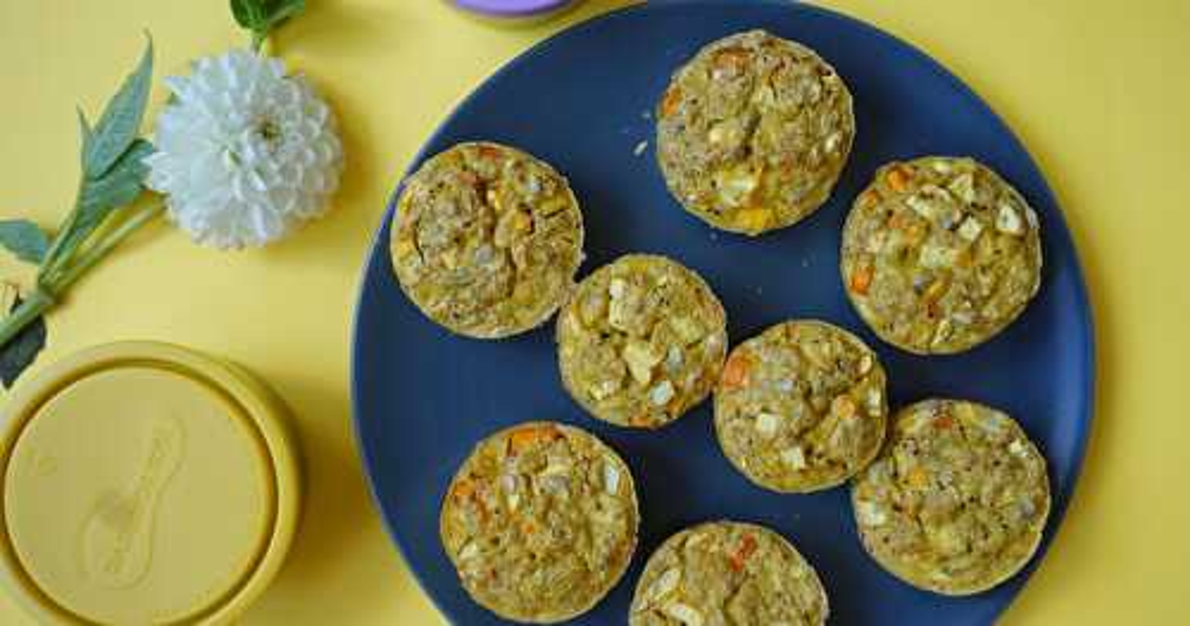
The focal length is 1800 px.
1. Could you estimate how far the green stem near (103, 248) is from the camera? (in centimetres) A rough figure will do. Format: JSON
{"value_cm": 67}
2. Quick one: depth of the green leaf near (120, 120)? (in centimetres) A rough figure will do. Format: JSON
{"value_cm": 67}
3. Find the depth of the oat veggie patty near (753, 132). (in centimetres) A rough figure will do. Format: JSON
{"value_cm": 63}
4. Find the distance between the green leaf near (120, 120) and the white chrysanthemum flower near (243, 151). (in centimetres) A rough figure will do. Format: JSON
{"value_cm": 7}
